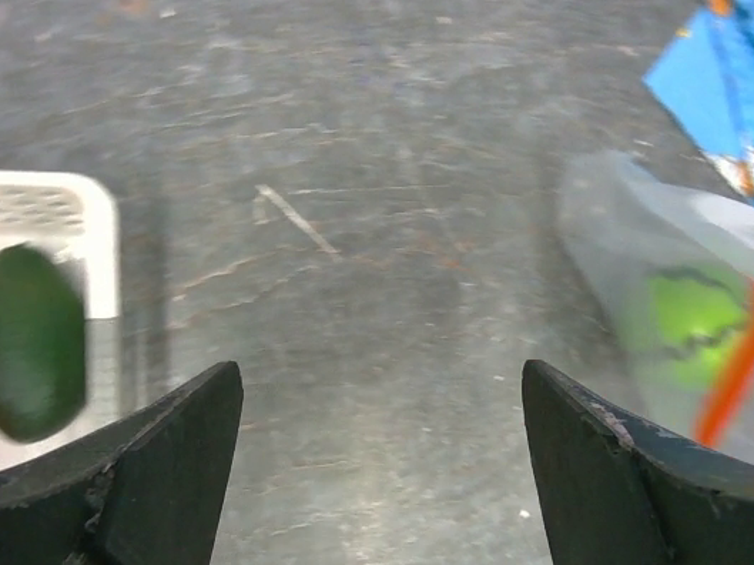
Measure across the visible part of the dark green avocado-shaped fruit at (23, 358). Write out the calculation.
Actual size ~ 9.8 cm
Opposite edges: (21, 244), (25, 441)
Size in pixels = sqrt((25 - 21)**2 + (441 - 244)**2) = 197 px
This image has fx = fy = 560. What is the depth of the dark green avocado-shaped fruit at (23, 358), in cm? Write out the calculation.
Distance = focal length * actual size / size in pixels = 560 * 9.8 / 197 = 27.9 cm
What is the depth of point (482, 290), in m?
0.393
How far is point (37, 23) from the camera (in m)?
0.321
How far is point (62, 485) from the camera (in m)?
0.073
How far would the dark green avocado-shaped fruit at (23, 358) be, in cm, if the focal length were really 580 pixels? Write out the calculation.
Distance = focal length * actual size / size in pixels = 580 * 9.8 / 197 = 28.9 cm
